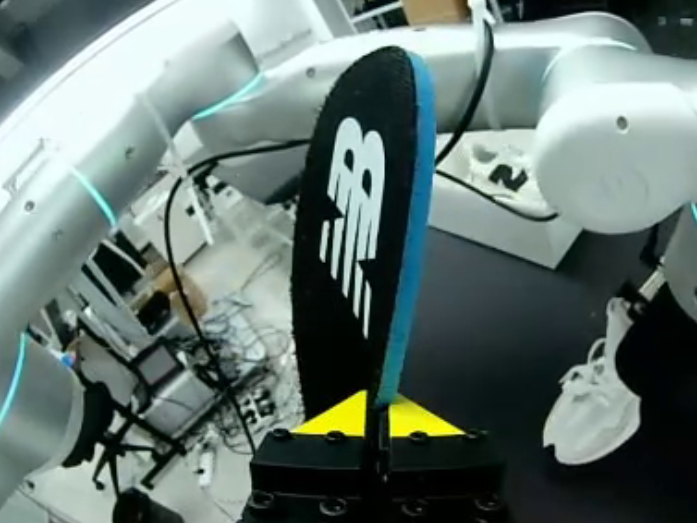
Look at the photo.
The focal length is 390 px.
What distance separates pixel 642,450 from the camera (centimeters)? 34.7 cm
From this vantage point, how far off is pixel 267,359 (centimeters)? 197.9 cm
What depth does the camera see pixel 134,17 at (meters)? 3.382 m
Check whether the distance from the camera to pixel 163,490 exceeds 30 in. yes
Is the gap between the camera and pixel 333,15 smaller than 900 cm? yes
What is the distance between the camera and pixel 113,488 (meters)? 1.817 m
